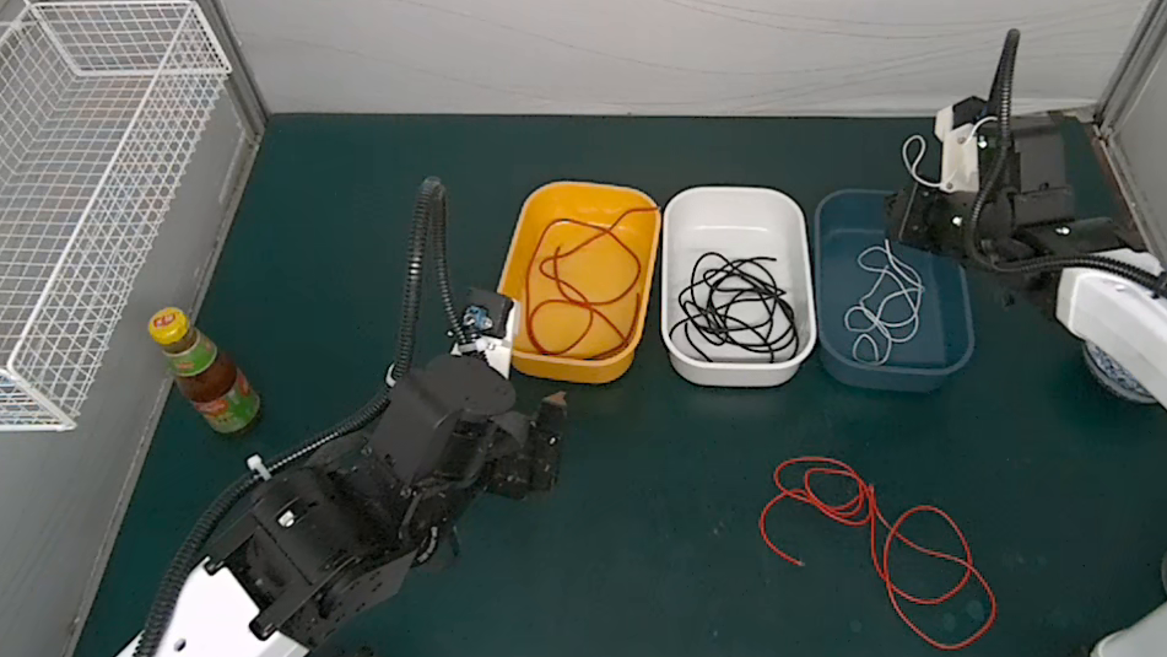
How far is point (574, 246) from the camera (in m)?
1.085
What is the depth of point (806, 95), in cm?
123.9
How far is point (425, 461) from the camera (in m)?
0.507
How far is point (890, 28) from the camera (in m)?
1.144
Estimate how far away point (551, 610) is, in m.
0.829
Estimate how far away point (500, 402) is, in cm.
53.8
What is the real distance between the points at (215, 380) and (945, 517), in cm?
72.1
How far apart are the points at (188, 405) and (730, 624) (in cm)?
56.2
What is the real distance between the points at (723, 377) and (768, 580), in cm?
21.5
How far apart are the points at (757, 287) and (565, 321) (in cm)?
22.9
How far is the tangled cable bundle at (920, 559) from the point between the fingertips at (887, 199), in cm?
34.9
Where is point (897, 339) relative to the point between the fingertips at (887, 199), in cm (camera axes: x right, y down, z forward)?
3.5, 15.7, 9.0
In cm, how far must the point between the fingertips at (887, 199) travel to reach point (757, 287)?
21.1
